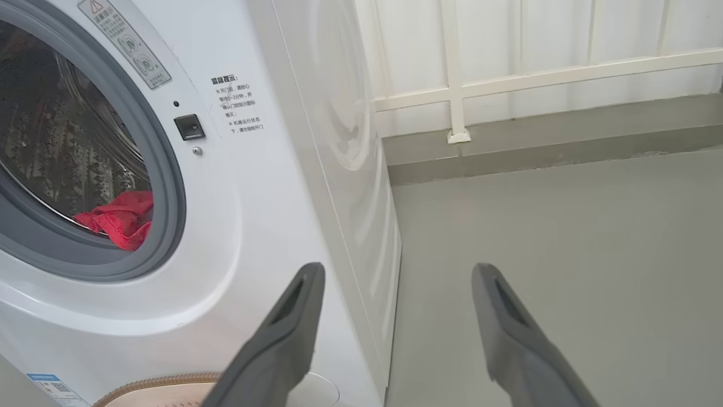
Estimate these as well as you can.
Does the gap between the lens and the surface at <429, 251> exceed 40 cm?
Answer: Yes
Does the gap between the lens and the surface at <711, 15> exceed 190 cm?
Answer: No
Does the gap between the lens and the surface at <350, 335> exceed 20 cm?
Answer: Yes
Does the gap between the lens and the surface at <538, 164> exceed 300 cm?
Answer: No
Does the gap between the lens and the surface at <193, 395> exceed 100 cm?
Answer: No
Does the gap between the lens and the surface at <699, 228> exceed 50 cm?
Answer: Yes
